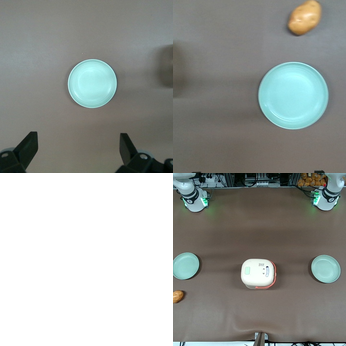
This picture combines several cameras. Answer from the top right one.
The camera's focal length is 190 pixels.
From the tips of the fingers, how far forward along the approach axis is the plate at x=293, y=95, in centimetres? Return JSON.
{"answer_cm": 41.2}
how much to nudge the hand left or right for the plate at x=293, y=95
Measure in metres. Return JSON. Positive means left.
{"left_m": -0.070}
